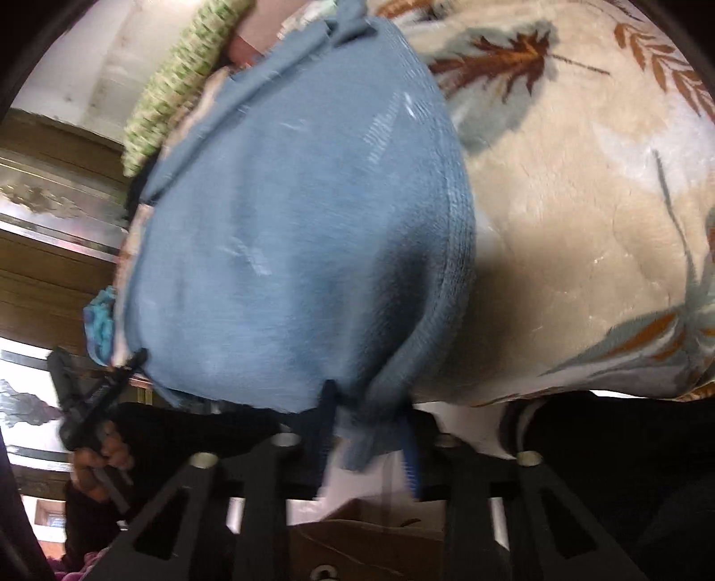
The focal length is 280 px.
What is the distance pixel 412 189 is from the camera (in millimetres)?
92

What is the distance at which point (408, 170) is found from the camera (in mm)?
94

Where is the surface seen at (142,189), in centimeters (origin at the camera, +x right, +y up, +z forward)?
(-65.4, 37.1, 55.6)

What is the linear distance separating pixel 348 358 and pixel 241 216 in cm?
12.2

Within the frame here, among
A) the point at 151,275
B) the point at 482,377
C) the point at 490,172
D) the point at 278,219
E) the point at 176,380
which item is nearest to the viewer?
the point at 490,172

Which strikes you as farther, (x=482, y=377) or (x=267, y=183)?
(x=267, y=183)

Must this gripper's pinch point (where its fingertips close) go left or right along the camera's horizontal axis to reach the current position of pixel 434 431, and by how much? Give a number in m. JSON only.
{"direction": "right", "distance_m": 0.022}

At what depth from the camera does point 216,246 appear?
17.2cm

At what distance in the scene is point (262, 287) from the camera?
0.139 metres

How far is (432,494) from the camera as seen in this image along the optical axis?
6.0 cm

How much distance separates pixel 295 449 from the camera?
2.81 inches

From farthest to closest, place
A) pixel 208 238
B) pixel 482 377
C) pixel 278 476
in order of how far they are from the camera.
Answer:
pixel 208 238 > pixel 482 377 > pixel 278 476

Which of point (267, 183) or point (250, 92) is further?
point (250, 92)

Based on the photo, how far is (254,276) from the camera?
0.470ft

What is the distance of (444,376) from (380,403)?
0.032 metres

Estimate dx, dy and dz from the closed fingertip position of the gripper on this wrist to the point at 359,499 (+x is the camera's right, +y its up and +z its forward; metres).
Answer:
(-0.009, -0.408, 0.426)

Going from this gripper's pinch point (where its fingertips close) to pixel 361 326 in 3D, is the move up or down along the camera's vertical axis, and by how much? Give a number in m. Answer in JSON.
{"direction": "up", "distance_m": 0.032}

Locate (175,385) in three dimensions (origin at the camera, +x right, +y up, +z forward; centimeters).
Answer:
(-20.0, -7.6, 23.7)

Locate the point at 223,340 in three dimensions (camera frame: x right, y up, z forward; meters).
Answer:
(-0.089, -0.017, 0.160)

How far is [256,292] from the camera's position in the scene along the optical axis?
141 millimetres

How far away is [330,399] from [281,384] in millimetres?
48

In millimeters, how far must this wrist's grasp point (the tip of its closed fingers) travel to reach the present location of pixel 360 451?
31

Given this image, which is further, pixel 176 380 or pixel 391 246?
pixel 176 380

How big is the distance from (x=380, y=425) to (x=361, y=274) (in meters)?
0.064

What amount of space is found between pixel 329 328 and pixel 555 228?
3.85 inches

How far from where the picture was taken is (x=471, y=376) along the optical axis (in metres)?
0.110

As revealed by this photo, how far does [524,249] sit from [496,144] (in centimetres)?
4.7
